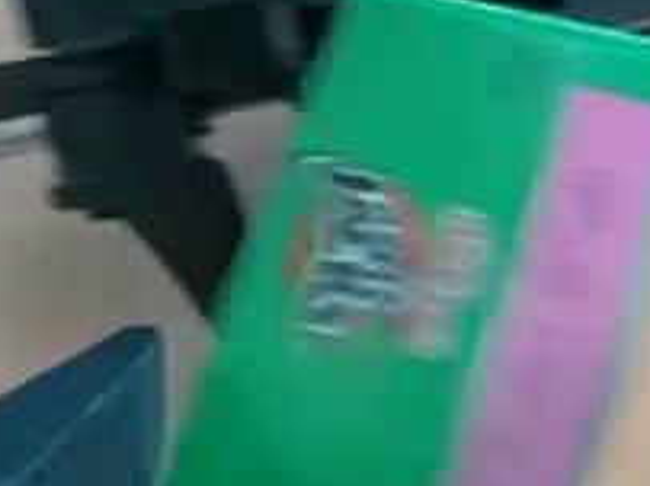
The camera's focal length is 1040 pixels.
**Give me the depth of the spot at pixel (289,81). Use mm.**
181

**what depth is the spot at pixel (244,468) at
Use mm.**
116

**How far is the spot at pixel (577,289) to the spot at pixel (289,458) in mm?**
36

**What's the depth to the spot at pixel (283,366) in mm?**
117

